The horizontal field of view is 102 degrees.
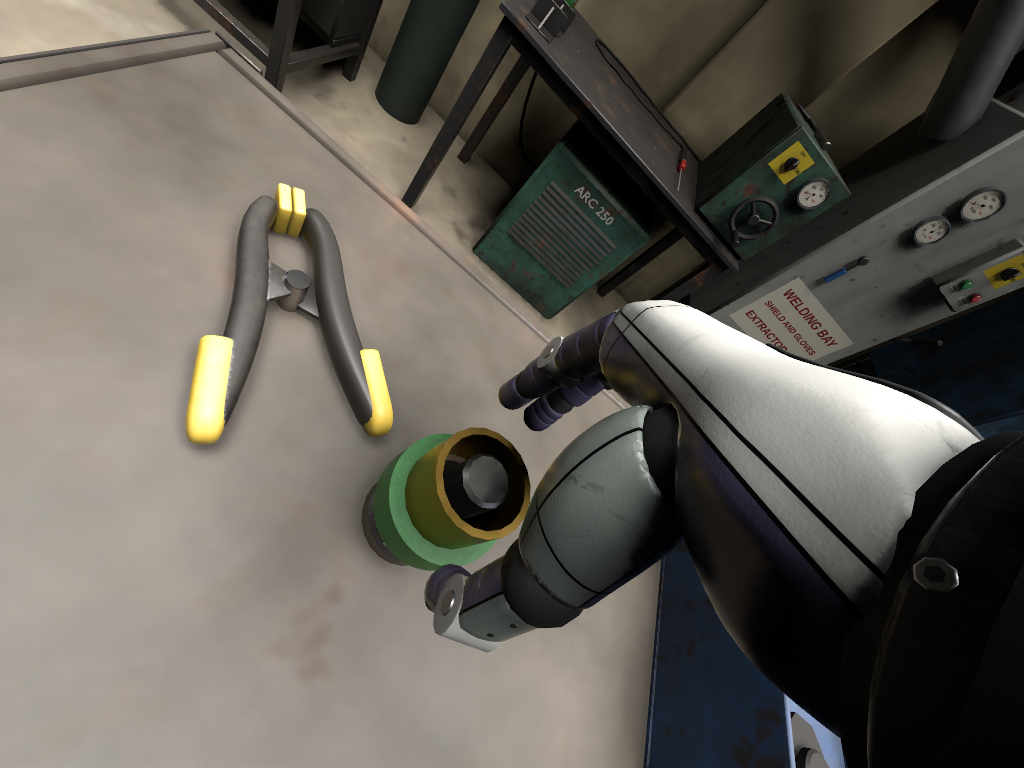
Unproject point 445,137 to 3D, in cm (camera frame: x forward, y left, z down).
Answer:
(153.9, 24.5, -90.8)

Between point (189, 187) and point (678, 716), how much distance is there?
43.3 centimetres

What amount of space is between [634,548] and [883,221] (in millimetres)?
1879

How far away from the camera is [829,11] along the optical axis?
146.8cm

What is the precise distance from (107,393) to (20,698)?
0.11 meters

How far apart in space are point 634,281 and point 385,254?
2424 millimetres

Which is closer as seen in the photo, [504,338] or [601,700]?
[601,700]

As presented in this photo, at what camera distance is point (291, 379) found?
22.9 cm

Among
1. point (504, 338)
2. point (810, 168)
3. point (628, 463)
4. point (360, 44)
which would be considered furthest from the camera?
point (360, 44)

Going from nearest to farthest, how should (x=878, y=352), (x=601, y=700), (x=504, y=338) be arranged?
(x=601, y=700)
(x=504, y=338)
(x=878, y=352)

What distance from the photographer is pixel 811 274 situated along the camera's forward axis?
157.8cm

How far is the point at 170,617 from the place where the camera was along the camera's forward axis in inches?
6.45

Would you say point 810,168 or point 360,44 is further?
point 360,44

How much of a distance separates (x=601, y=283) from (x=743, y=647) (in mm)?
2611

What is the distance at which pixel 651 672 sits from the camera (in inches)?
11.55

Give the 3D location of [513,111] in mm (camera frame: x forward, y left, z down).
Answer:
(2104, -8, -1373)

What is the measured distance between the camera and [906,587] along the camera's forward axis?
40mm

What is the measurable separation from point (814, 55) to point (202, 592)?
7.474 ft

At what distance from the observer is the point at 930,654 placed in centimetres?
3.7

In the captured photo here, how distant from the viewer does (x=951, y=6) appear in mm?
1444

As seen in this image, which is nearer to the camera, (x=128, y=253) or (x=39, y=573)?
(x=39, y=573)

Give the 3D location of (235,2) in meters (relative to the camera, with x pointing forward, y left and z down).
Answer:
(1.689, 1.118, -1.543)

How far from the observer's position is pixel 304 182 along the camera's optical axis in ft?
0.95
